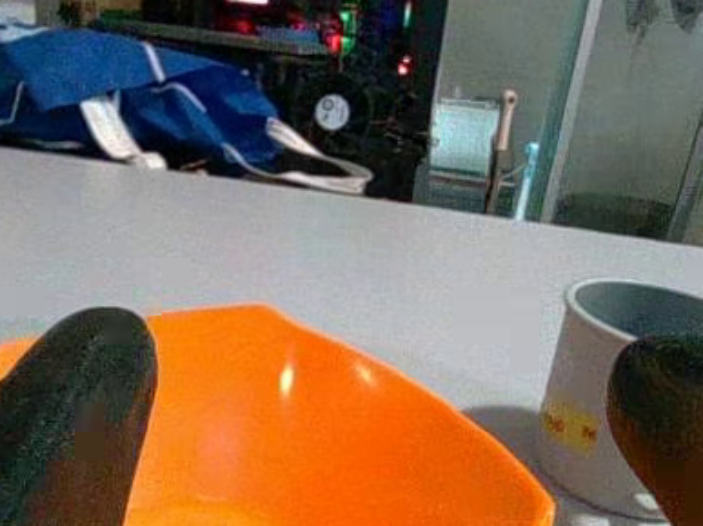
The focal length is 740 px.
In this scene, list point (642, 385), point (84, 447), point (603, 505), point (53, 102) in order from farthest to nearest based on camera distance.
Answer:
point (53, 102)
point (603, 505)
point (642, 385)
point (84, 447)

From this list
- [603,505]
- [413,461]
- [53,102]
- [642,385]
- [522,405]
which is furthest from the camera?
[53,102]

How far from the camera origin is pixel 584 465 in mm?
301

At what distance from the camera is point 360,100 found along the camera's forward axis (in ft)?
3.369

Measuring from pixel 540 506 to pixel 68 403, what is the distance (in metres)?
0.157

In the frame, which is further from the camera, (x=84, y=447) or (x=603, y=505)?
(x=603, y=505)

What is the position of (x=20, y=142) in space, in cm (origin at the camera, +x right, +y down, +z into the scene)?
(-39.9, -14.5, 88.8)

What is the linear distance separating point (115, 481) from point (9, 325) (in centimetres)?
33.9

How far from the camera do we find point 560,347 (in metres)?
0.313

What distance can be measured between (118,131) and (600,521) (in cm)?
71.8

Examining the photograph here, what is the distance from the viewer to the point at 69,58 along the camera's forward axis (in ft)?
2.815

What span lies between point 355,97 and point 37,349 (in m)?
0.977

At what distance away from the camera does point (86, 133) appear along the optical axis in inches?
33.77

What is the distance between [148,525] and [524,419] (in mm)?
192

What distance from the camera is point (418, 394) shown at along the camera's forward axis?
0.825 ft

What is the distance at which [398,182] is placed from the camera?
1072 millimetres

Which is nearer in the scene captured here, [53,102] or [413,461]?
[413,461]

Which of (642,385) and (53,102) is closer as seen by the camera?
(642,385)

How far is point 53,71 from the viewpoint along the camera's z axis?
849 millimetres

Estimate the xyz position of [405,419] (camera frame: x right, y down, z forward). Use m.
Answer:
(0.019, 0.054, 0.249)

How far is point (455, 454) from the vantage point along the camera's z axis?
23.0 cm

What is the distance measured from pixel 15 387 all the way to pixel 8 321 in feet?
1.153

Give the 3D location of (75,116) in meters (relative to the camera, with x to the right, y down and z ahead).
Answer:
(-0.320, -0.168, 0.855)
